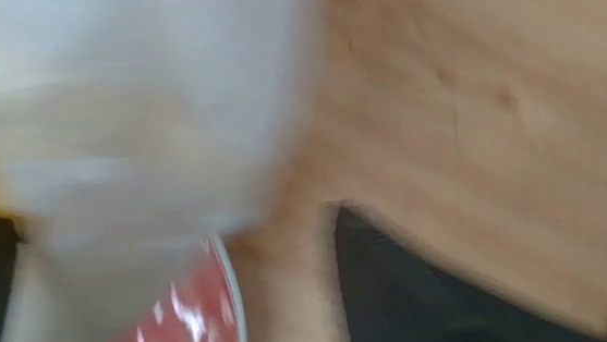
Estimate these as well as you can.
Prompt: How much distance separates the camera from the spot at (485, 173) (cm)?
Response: 33.8 centimeters

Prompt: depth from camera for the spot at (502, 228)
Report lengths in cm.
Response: 34.0 centimeters

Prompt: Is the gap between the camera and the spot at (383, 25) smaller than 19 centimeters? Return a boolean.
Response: false

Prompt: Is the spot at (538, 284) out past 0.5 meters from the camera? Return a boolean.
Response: false

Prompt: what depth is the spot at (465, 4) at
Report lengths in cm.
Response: 33.3 centimeters

